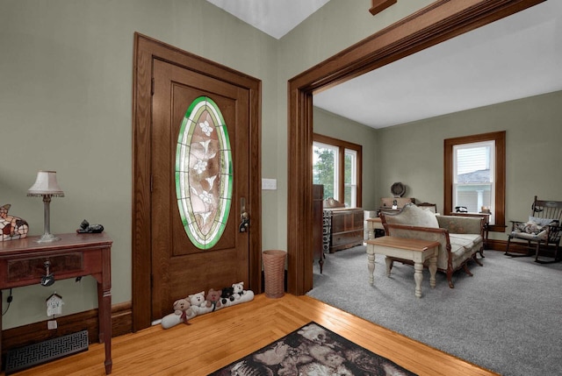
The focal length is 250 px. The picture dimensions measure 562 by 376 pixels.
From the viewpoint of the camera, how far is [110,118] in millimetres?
1914

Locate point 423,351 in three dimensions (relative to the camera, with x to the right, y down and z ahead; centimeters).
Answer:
(102, 116, 176)

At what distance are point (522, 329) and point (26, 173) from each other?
3.92m

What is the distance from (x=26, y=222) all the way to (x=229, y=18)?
244 centimetres

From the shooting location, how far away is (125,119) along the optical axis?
1.97 meters

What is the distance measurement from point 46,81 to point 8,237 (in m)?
1.05

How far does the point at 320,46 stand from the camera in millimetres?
2484

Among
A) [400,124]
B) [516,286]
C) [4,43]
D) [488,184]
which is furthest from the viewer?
[400,124]

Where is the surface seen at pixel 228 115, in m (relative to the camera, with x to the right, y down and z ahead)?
(-0.54, -0.75, 2.54)

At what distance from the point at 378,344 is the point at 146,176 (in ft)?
7.31

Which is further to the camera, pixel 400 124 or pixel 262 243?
pixel 400 124

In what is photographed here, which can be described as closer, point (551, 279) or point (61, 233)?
point (61, 233)

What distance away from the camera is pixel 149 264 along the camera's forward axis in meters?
2.05

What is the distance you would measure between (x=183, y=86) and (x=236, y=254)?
1717 millimetres

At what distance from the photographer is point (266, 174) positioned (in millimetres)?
2816

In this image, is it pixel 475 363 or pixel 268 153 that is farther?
pixel 268 153

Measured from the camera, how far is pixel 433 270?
298 centimetres

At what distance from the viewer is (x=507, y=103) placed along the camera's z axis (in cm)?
502

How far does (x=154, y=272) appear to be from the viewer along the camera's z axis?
6.83 ft

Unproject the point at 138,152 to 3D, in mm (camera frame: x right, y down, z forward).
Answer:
(-1156, -285, 2000)

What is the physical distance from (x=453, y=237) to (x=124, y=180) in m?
4.30

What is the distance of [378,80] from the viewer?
13.1ft

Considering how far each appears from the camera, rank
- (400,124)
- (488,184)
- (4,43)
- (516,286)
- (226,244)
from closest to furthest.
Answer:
(4,43)
(226,244)
(516,286)
(488,184)
(400,124)
